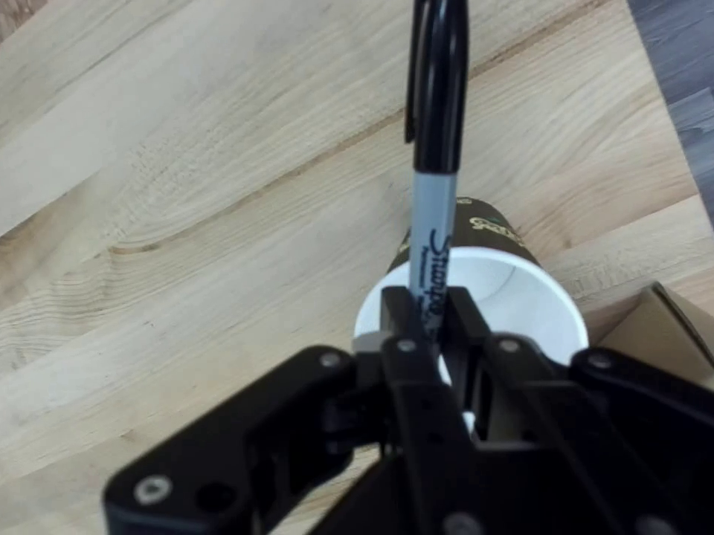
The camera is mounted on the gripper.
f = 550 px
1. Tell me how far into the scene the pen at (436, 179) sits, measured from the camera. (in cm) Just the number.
14.8
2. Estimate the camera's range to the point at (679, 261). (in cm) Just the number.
30.5
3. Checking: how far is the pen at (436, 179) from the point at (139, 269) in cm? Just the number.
26.5
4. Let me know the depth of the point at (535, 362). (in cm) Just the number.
12.4
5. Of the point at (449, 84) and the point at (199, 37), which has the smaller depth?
point at (449, 84)
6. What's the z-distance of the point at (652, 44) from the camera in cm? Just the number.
105.4
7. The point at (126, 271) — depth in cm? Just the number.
35.5
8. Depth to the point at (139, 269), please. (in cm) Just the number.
35.3
